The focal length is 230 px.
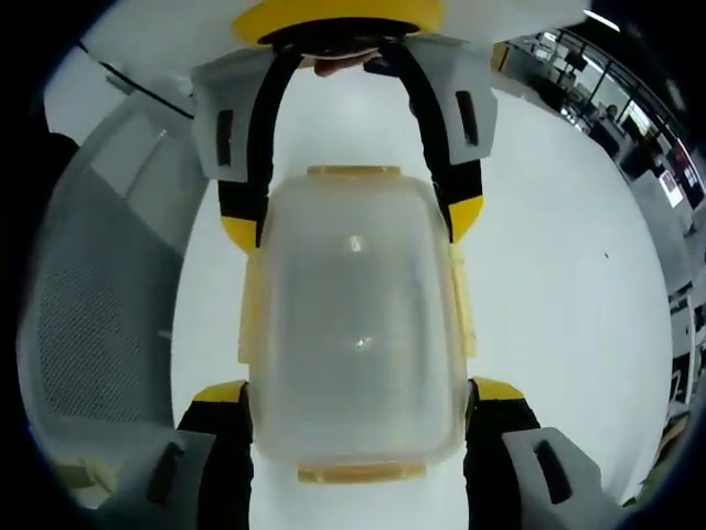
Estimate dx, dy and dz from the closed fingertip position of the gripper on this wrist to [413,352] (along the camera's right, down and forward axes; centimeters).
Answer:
(2.5, -0.3, 1.4)

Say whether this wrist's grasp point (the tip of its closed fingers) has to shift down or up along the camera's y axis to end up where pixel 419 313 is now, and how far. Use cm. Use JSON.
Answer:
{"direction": "up", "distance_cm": 2.8}

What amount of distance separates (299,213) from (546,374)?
10.77 inches

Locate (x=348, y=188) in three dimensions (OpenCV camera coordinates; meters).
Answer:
(-0.007, -0.066, 0.176)

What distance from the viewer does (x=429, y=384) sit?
13.3 centimetres

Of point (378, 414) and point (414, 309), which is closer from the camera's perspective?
point (378, 414)

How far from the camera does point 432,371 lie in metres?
0.136

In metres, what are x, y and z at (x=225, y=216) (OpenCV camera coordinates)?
(-0.069, -0.029, 0.107)

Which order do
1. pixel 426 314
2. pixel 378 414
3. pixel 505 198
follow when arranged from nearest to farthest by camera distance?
1. pixel 378 414
2. pixel 426 314
3. pixel 505 198

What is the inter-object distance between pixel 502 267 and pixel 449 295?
95 mm

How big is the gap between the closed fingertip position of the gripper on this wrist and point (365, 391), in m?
0.022

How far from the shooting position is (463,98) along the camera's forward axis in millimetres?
61

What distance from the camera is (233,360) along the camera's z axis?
164mm

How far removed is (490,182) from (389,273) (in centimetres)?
19.8

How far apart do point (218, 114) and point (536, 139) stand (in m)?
0.524

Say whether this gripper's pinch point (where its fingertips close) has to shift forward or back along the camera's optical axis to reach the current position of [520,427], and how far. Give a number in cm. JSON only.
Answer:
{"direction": "back", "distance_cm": 7.3}

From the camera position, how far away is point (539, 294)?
189mm

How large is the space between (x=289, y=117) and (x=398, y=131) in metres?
0.161

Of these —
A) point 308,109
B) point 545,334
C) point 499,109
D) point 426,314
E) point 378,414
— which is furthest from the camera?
point 499,109

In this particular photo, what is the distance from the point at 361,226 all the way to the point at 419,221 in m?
0.044

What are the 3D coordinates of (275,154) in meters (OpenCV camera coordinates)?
(-0.099, -0.144, 0.247)

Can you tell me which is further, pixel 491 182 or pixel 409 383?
pixel 491 182

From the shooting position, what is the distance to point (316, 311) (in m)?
0.150

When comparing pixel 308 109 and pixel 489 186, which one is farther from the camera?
pixel 308 109

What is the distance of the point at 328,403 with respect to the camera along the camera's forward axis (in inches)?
5.13

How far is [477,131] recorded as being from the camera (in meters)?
0.070

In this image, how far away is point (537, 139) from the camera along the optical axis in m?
0.309
